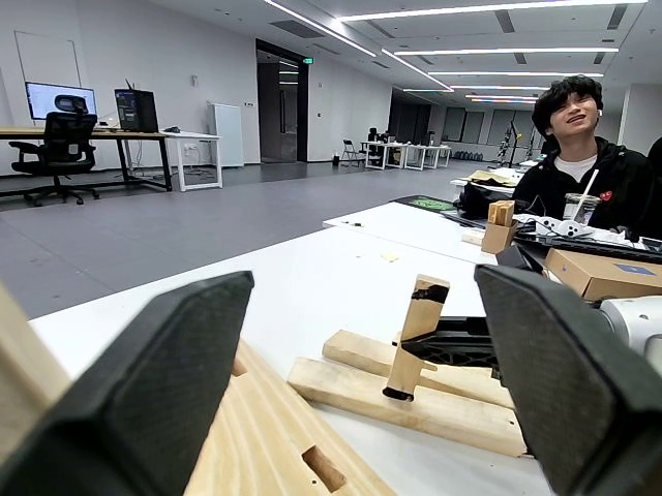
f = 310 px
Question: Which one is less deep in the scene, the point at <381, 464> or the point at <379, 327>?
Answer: point at <381, 464>

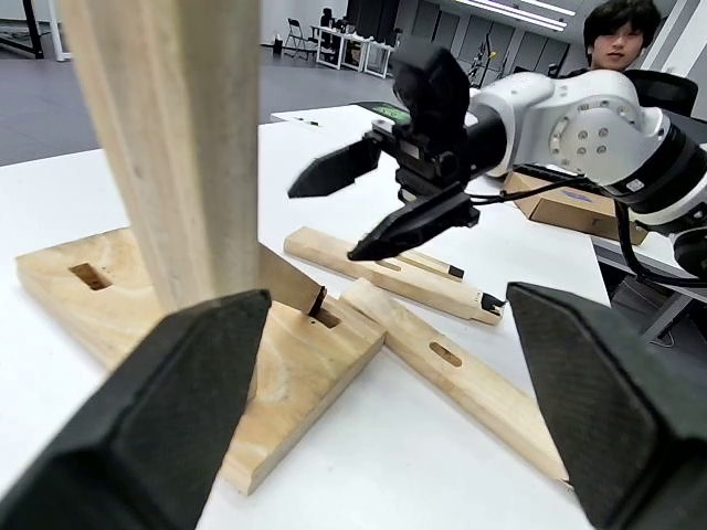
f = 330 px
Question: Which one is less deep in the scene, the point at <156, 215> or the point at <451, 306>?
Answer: point at <156, 215>

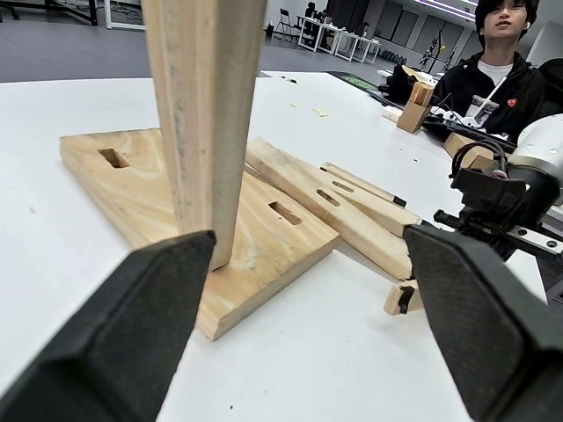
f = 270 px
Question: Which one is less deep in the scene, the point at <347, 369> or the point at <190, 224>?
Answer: point at <190, 224>

